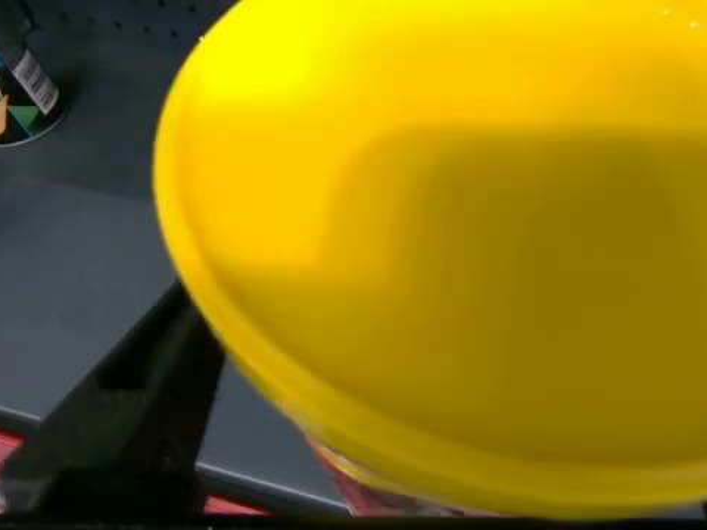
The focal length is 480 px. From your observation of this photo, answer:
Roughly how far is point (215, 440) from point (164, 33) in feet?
1.055

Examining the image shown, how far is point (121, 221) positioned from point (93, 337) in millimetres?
77

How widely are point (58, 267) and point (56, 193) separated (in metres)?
0.058

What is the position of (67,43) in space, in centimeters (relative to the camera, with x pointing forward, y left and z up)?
(40.6, 22.7, 17.8)

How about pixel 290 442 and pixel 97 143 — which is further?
pixel 97 143

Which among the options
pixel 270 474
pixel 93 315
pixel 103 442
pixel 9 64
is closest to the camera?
pixel 103 442

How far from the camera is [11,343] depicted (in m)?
0.258

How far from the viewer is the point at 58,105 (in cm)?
34.9

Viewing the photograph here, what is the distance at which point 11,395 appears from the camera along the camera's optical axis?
0.241 meters

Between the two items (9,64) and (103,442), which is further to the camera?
(9,64)

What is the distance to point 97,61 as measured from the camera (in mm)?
392

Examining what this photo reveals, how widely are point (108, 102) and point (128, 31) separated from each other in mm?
75

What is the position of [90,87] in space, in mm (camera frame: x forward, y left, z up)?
(374, 193, 131)

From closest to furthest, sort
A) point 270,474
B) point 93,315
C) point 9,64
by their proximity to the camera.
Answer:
point 270,474, point 93,315, point 9,64

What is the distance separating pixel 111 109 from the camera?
0.360m

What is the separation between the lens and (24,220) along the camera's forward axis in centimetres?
30.5

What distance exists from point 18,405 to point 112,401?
203mm

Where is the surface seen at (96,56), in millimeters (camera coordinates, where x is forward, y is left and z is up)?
(395, 199, 163)

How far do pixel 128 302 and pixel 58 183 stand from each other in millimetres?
110

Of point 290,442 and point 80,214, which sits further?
point 80,214

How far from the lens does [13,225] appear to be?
0.302 metres

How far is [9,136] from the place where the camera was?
0.334 meters

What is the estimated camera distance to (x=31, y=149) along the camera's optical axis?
0.339 m
